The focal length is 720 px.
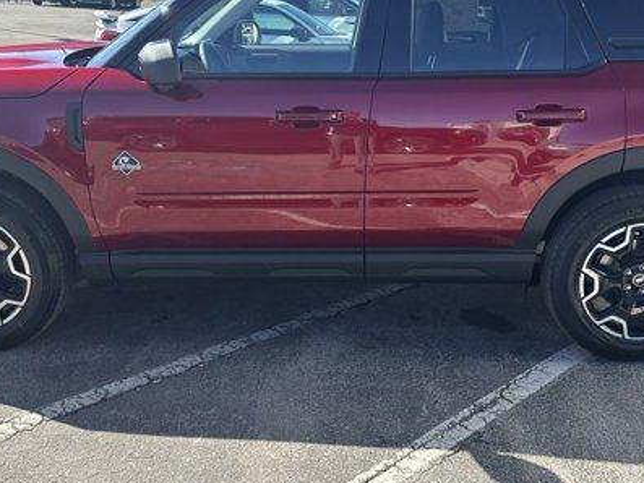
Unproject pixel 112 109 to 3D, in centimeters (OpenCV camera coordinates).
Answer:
(-86, -55, 300)

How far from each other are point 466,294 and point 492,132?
1316 mm

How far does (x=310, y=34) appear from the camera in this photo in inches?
136

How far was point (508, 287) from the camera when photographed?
4.18 metres

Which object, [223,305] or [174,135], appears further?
[223,305]

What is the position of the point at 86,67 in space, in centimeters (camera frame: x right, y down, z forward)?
(-102, -76, 315)

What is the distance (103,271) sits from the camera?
3256mm

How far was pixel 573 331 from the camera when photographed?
3280mm

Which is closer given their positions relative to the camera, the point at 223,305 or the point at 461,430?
the point at 461,430

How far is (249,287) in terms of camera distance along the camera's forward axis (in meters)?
4.13

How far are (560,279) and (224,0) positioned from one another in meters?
1.91

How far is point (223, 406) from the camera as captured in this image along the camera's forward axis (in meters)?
3.02

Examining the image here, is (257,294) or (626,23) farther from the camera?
(257,294)

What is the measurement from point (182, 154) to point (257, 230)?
0.46 m

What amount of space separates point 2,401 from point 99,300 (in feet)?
3.24

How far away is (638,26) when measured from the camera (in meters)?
3.02

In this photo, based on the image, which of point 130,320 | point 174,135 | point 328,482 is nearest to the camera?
point 328,482

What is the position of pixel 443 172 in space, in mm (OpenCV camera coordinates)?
(516, -293, 3041)

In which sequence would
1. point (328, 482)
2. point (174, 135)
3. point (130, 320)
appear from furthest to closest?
point (130, 320)
point (174, 135)
point (328, 482)

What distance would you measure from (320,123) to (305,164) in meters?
0.18

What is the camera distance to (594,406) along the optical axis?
9.79ft

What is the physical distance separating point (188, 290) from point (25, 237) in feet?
3.60

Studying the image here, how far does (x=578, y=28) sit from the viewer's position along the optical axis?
9.92 feet
